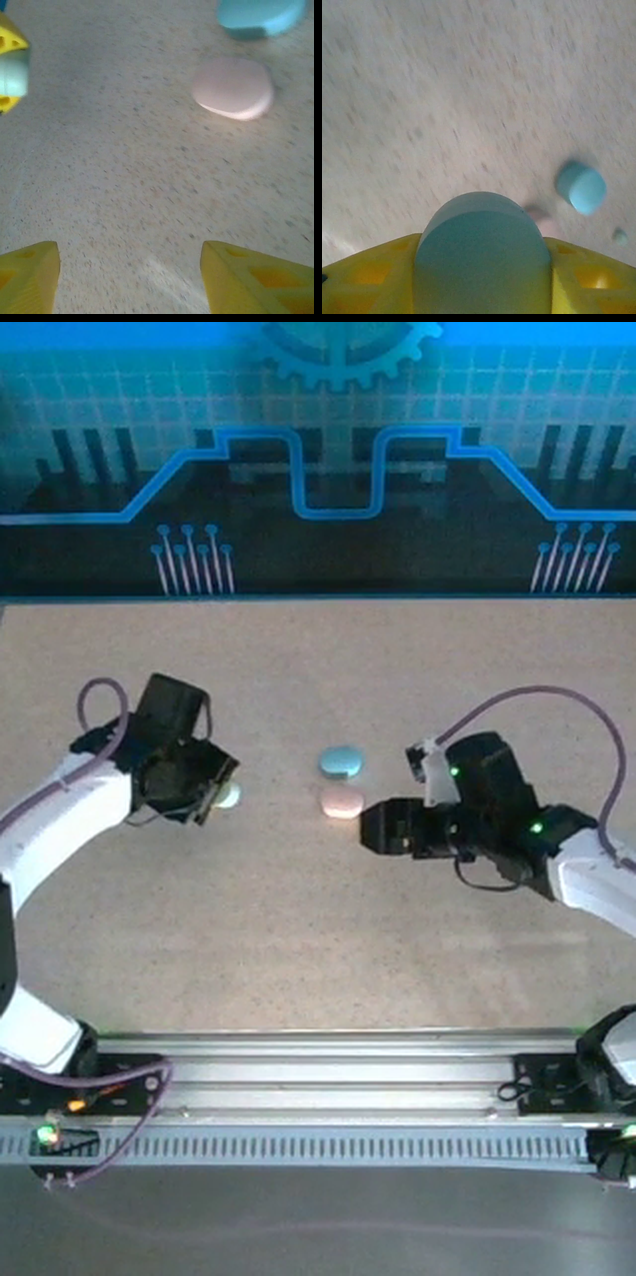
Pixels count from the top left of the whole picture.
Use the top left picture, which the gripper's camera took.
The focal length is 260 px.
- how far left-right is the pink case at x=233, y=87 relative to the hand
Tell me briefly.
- My estimate is 7.4 cm right.
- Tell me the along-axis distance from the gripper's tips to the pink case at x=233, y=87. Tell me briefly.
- 11.7 cm ahead.
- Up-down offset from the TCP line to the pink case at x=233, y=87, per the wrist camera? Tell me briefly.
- Offset is 3.8 cm up.
